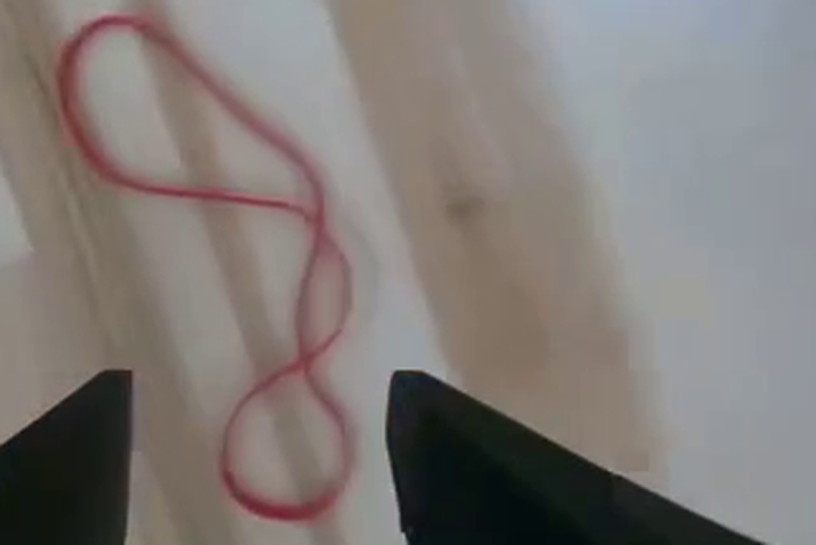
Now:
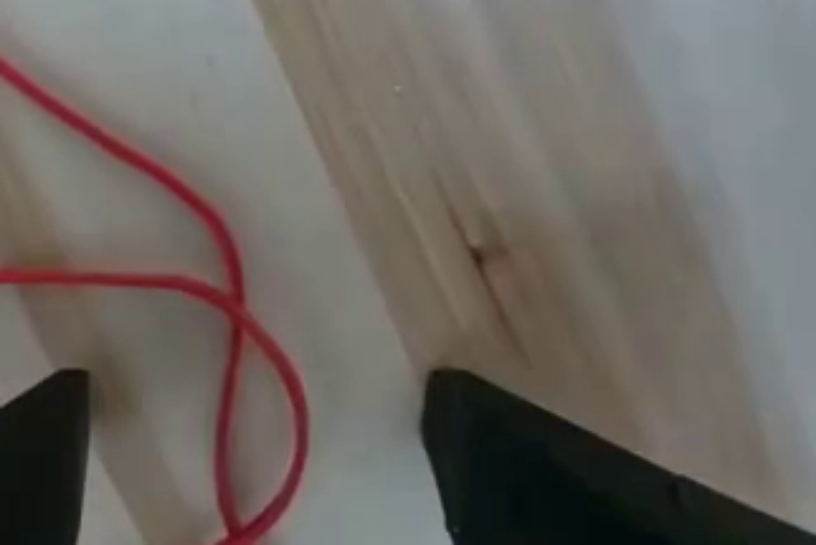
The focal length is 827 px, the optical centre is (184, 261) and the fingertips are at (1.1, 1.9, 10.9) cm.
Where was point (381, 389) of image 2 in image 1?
[399, 280]
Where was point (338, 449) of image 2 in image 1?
[367, 315]
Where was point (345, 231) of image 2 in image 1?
[383, 188]
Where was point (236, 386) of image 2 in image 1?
[313, 271]
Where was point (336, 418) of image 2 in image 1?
[368, 296]
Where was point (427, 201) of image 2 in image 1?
[429, 177]
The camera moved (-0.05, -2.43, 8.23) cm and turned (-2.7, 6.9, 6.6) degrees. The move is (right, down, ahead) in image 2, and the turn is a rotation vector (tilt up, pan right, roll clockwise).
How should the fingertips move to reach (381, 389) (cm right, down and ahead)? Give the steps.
Same point in image 1: (399, 280)
Lens distortion: small
Without the rotation = (399, 280) rotated by (2.7, -6.9, -6.6) degrees = (294, 222)
Shift in y = 222 - 389 = -167 px
Pixels from centre = 222 - 261 = -39 px
Depth = (focal length * move down - pixels from centre * move ahead) / shift = (827 * (-2.43) - (-39) * 8.23) / (-167) = (-2009.61 - (-320.97)) / (-167) = -1688.64 / (-167) = 10.1 cm
Right of the camera = (x - centre x) * depth / focal length = (381 - 184) * 10.1 / 827 = 2.4 cm
Down from the camera = (y - centre y) * depth / focal length = (389 - 261) * 10.1 / 827 = 1.6 cm
From the fingertips = (right, down, depth) - fingertips = (2.4, 1.6, 10.1) - (1.1, 1.9, 10.9) = (1.3, -0.3, -0.8) cm
Would closing now pinch that exact spot? yes
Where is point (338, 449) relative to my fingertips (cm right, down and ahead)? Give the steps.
Same point in image 1: (367, 315)
Lens distortion: small
Without the rotation = (367, 315) rotated by (2.7, -6.9, -6.6) degrees = (267, 260)
Shift in y = 260 - 449 = -189 px
Pixels from centre = 260 - 261 = -1 px
Depth = (focal length * move down - pixels from centre * move ahead) / shift = (827 * (-2.43) - (-1) * 8.23) / (-189) = (-2009.61 - (-8.23)) / (-189) = -2001.38 / (-189) = 10.6 cm
Right of the camera = (x - centre x) * depth / focal length = (338 - 184) * 10.6 / 827 = 2.0 cm
Down from the camera = (y - centre y) * depth / focal length = (449 - 261) * 10.6 / 827 = 2.4 cm
From the fingertips = (right, down, depth) - fingertips = (2.0, 2.4, 10.6) - (1.1, 1.9, 10.9) = (0.9, 0.5, -0.3) cm
Would closing now pinch that exact spot? yes
